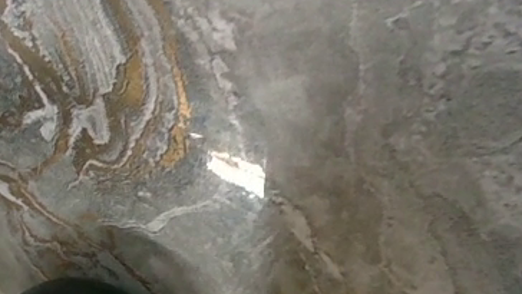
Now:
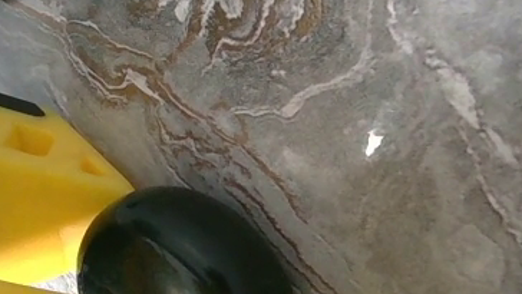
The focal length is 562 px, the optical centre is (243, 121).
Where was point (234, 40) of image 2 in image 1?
[101, 163]
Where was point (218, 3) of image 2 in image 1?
[85, 129]
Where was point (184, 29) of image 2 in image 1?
[50, 147]
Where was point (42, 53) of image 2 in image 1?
out of view
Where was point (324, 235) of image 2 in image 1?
out of view
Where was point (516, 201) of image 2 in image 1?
out of view
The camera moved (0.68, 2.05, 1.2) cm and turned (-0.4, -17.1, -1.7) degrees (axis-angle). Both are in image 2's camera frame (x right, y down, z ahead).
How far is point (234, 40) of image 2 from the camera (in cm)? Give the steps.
Match in image 1: (101, 163)
Lens distortion: small
Corrected for the turn = (101, 163) rotated by (0.4, 17.1, 1.7) degrees = (271, 156)
Shift in y = 156 - 40 = 116 px
Pixels from centre = 156 - 121 = 35 px
Depth = (focal length * move down - pixels from centre * move ahead) / shift = (562 * 2.05 - 35 * 1.2) / 116 = (1152.1 - 42) / 116 = 1110.1 / 116 = 9.6 cm
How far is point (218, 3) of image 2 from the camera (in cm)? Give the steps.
Match in image 1: (85, 129)
Lens distortion: small
Corrected for the turn = (85, 129) rotated by (0.4, 17.1, 1.7) degrees = (257, 123)
Shift in y = 123 - 3 = 120 px
Pixels from centre = 123 - 121 = 2 px
Depth = (focal length * move down - pixels from centre * move ahead) / shift = (562 * 2.05 - 2 * 1.2) / 120 = (1152.1 - 2.4) / 120 = 1149.7 / 120 = 9.6 cm
